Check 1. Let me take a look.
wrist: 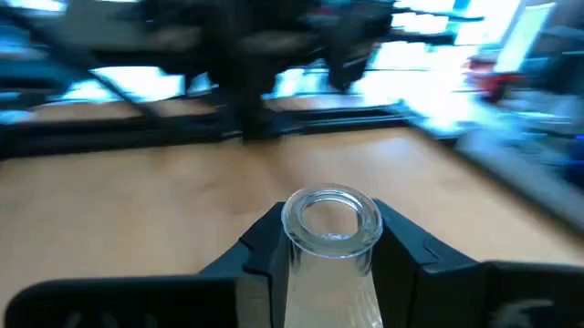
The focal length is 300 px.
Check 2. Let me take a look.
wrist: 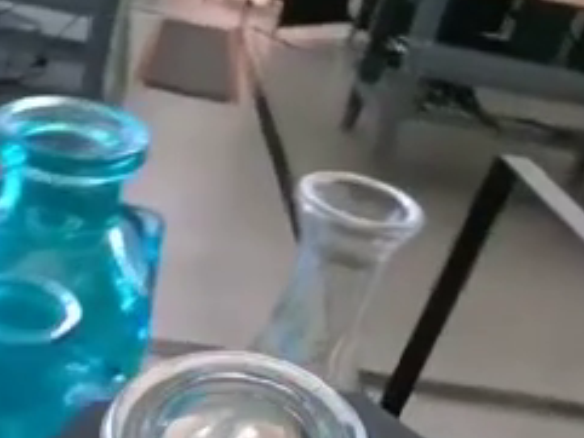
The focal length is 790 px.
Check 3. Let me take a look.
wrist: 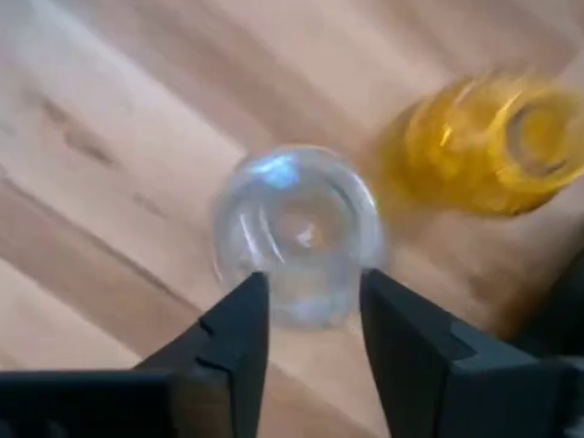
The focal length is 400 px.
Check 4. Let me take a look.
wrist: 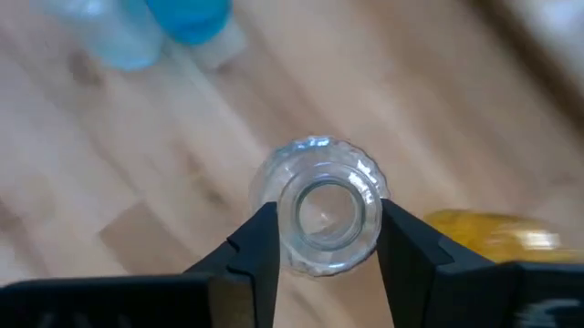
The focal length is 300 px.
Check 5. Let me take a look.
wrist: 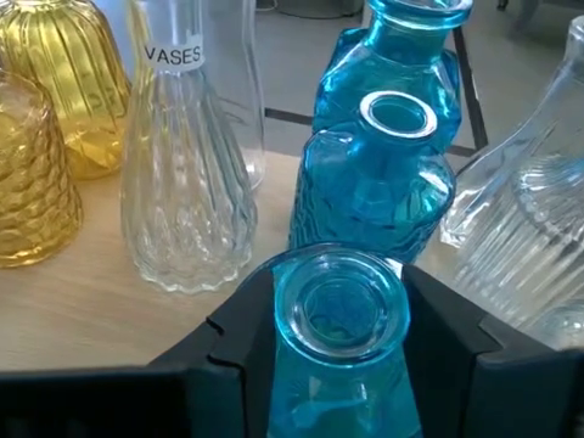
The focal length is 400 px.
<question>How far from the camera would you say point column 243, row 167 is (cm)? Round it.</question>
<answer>18 cm.</answer>
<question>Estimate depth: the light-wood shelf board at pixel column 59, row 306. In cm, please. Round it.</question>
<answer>20 cm.</answer>
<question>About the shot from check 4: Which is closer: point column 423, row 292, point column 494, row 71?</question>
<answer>Point column 423, row 292.</answer>
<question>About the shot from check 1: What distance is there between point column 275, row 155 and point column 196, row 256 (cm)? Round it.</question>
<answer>23 cm.</answer>
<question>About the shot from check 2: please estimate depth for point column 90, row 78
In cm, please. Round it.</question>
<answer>307 cm.</answer>
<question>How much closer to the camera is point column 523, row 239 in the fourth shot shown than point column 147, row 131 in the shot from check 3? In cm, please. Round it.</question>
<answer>5 cm.</answer>
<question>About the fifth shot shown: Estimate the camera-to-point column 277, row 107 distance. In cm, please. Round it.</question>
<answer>189 cm.</answer>
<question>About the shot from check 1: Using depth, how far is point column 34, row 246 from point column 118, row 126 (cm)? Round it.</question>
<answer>23 cm.</answer>
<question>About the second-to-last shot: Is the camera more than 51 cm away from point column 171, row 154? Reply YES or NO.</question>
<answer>NO.</answer>
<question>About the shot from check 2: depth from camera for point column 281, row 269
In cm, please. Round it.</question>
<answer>248 cm.</answer>
